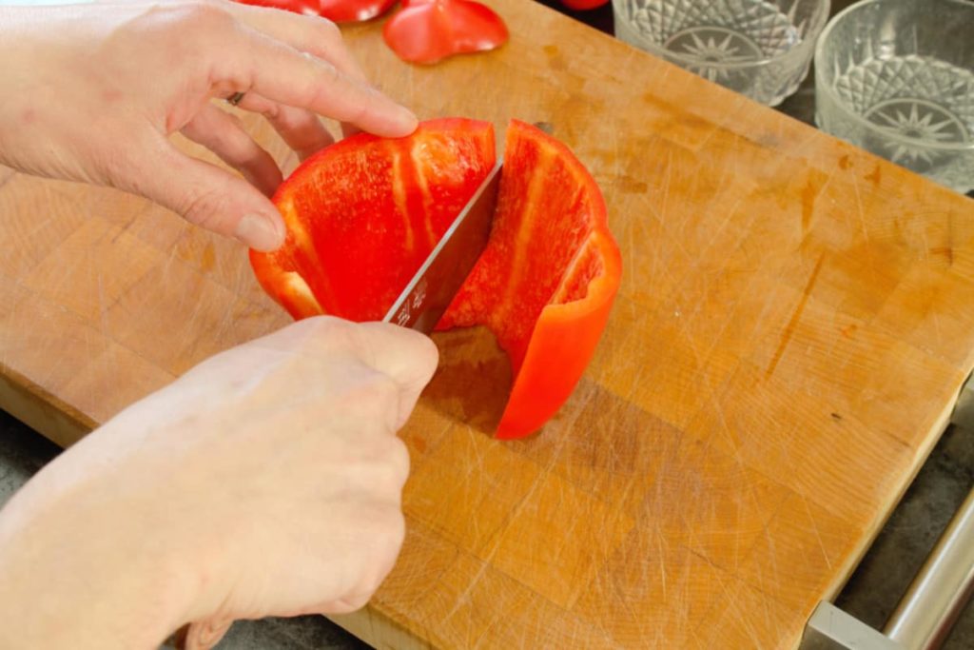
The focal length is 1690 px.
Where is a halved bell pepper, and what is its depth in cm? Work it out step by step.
Pixel: (414, 206)
Endpoints: (280, 189), (613, 297)
Size in pixels = sqrt((613 - 280)^2 + (297 - 189)^2) = 350 px
Real size: about 13.3 cm
Depth = focal length * real size / size in pixels = 1690 * 13.3 / 350 = 64.2 cm
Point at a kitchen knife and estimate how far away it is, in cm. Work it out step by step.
Pixel: (449, 262)
Endpoints: (406, 326), (501, 161)
Size in pixels = sqrt((501 - 406)^2 + (326 - 161)^2) = 190 px
Real size: about 7.2 cm
Depth = focal length * real size / size in pixels = 1690 * 7.2 / 190 = 64.0 cm
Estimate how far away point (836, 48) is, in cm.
75.6
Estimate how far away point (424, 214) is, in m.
0.663
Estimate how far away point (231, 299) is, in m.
0.667
